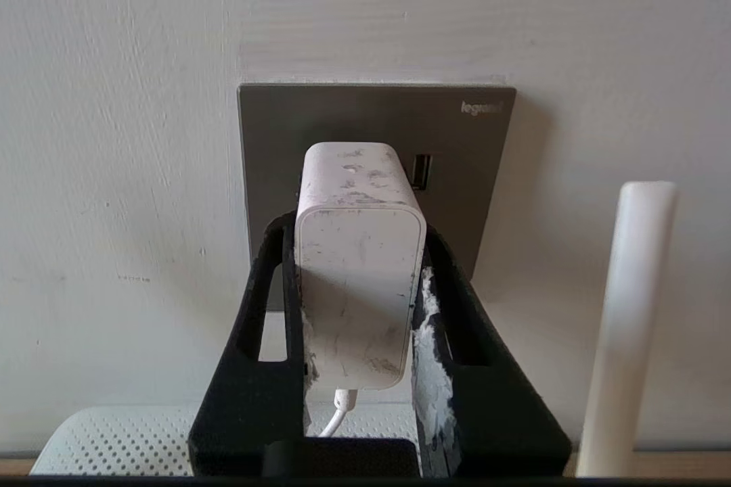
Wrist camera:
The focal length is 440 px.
The estimated width of the white adapter at 360,270 is 2.7 centimetres.
End to end, the white adapter at 360,270 spans about 6.4 centimetres.
The distance separating the dark grey wall socket at 377,122 and the white adapter at 360,270 is roughly 6.2 centimetres.
